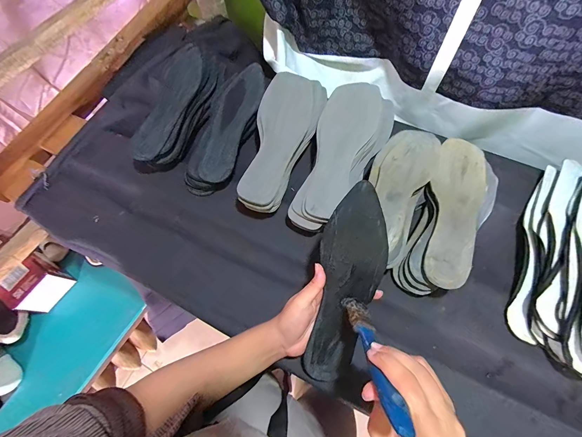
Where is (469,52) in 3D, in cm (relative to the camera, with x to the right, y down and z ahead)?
(33.2, -30.8, 51.9)

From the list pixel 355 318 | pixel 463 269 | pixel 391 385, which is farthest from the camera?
pixel 463 269

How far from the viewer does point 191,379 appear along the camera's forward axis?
0.343 meters

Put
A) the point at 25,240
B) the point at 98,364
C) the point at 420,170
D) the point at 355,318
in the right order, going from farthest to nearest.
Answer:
the point at 98,364 > the point at 25,240 > the point at 420,170 > the point at 355,318

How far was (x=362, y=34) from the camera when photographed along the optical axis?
629 millimetres

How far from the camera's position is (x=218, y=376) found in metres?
0.346

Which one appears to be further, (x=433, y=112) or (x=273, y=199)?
(x=433, y=112)

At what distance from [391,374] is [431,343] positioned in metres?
0.210

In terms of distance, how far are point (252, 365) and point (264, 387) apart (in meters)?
0.153

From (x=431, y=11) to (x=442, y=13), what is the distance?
0.018m

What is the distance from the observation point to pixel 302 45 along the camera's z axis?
0.640 meters

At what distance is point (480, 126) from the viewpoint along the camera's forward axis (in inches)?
26.35

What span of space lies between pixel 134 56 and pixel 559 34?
2.651 ft

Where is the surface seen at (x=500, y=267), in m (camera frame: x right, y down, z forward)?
(0.318, 0.074, 0.425)

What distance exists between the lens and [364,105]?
46.5 cm

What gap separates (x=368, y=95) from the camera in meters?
0.466

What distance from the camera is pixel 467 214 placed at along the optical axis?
16.01 inches

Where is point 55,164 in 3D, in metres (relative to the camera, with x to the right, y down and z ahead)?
(-0.443, -0.101, 0.525)

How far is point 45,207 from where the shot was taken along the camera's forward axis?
50.4 cm

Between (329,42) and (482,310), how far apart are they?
621 mm

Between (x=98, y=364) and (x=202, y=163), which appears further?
(x=98, y=364)

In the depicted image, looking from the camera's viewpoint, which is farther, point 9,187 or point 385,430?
point 9,187

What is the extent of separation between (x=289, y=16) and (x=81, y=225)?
57.4 centimetres
